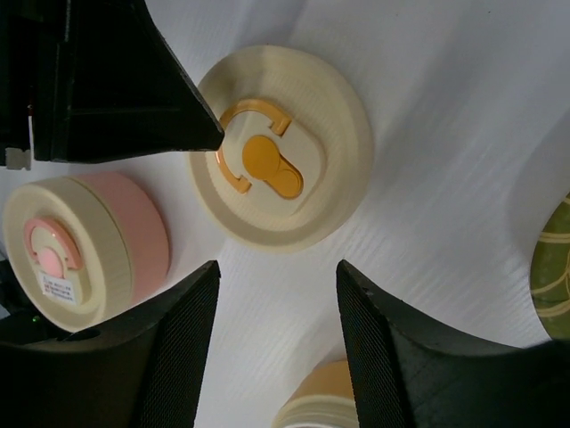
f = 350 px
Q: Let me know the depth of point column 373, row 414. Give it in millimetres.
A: 86
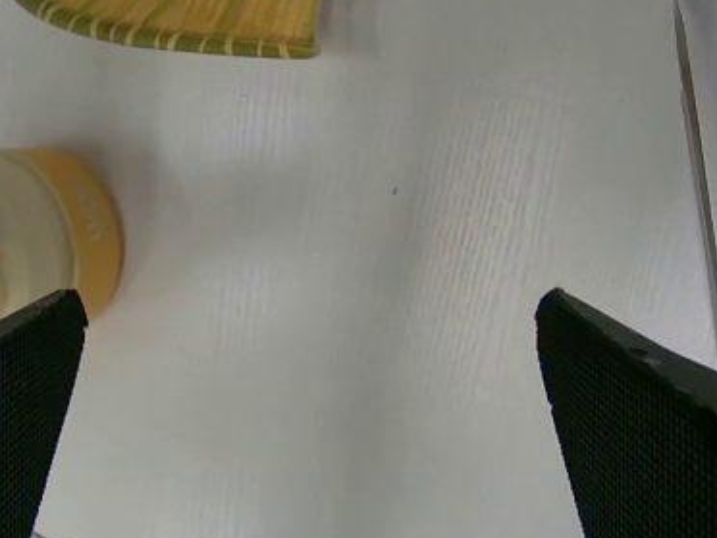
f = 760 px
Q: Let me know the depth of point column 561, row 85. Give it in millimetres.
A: 317
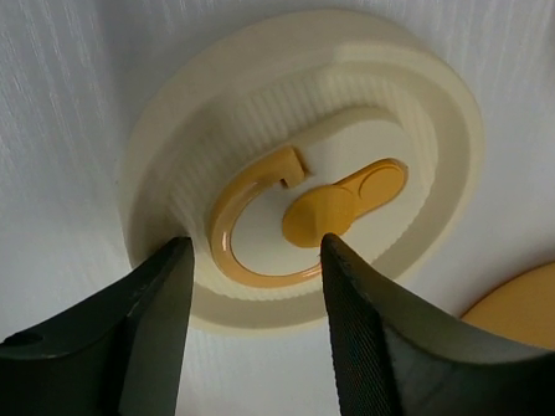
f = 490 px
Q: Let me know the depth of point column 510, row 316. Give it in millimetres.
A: 242
